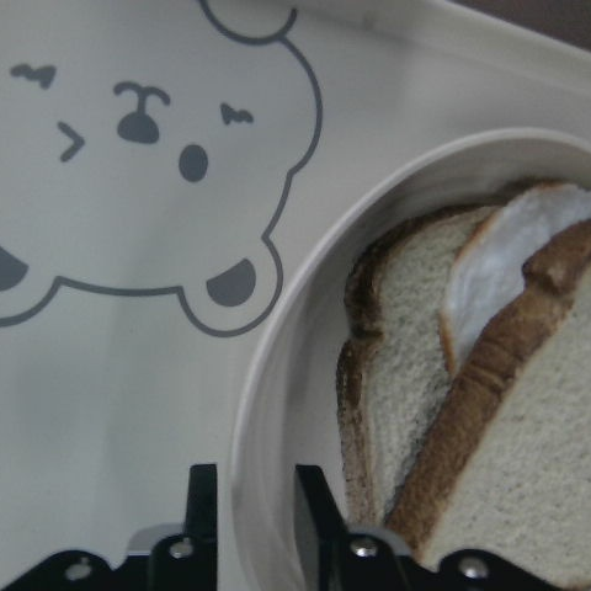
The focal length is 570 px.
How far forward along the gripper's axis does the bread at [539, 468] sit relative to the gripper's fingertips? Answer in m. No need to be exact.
0.04 m

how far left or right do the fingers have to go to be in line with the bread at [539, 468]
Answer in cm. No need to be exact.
Right by 10 cm

